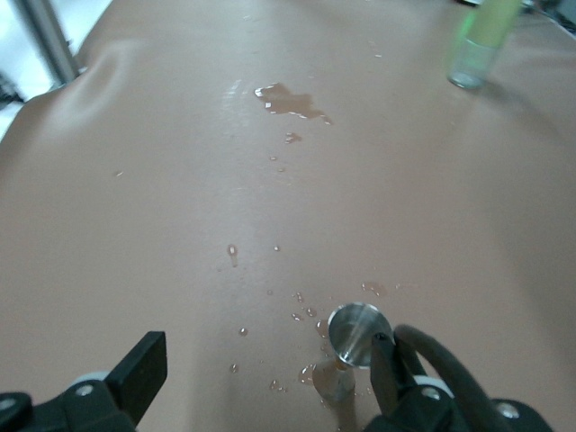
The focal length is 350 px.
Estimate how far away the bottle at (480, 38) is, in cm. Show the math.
Physical span ~ 6.3 cm
Endpoints: (468, 32), (498, 47)
Span in the image = sqrt((498 - 468)**2 + (47 - 32)**2) = 34 px
Distance from the camera = focal length * physical span / span in the image = 350 * 6.3 / 34 = 64.9 cm
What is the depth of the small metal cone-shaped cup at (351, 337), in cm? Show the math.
Physical span ~ 4.5 cm
Endpoints: (338, 356), (374, 307)
Span in the image = sqrt((374 - 338)**2 + (356 - 307)**2) = 61 px
Distance from the camera = focal length * physical span / span in the image = 350 * 4.5 / 61 = 25.8 cm
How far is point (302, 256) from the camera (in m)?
0.427
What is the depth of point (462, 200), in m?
0.505
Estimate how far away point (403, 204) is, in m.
0.492
